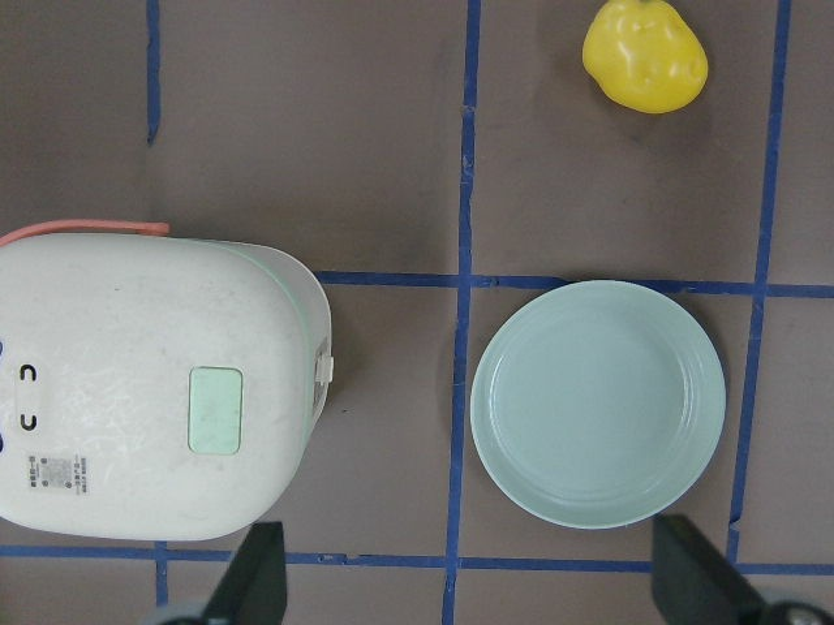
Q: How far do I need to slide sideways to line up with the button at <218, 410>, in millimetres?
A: 114 mm to the left
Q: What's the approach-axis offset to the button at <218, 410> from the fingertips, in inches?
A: approx. 5.7 in
